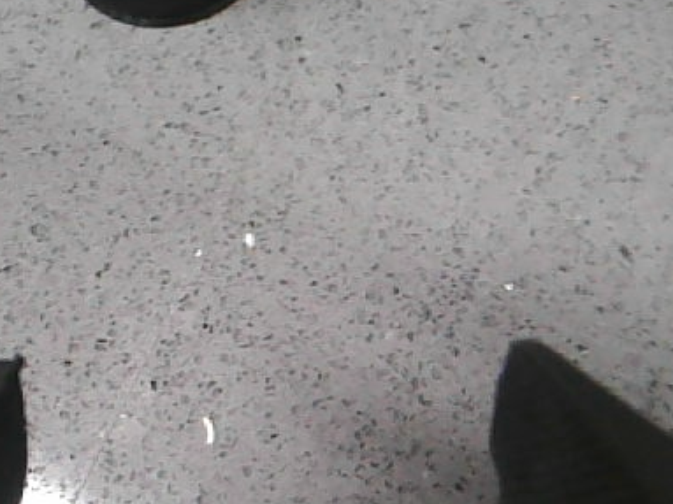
Measured in 3D, the distance from the point at (239, 83) to the point at (610, 329) is 145 millimeters.
The point at (424, 11) has a depth from the camera of 305 millimeters.
Measured in 3D, the distance from the point at (508, 459) to the point at (13, 348) is 202 millimeters.
Between the point at (508, 459) and the point at (501, 32), the more distant from the lens is the point at (501, 32).
The estimated distance from the point at (501, 32) to the point at (424, 11) is 28 millimeters.
The z-distance from the camera to the point at (610, 329) is 273 millimeters.
The depth of the point at (13, 348) is 275 millimeters.
The camera sees the point at (239, 83) at a depth of 299 millimeters.
